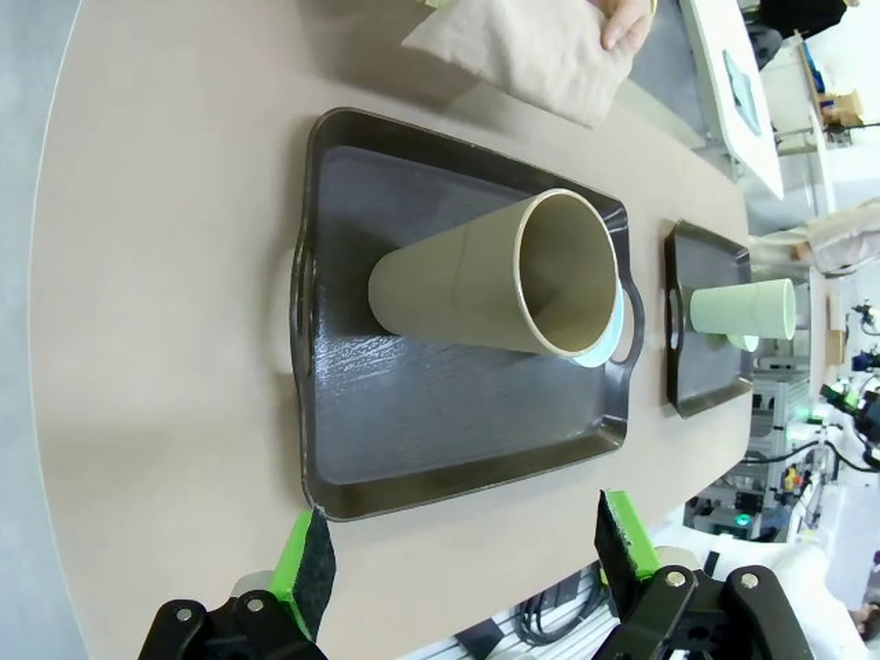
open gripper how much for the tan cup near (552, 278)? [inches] ~2.9 inches
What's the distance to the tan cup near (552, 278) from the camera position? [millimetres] ~305 millimetres
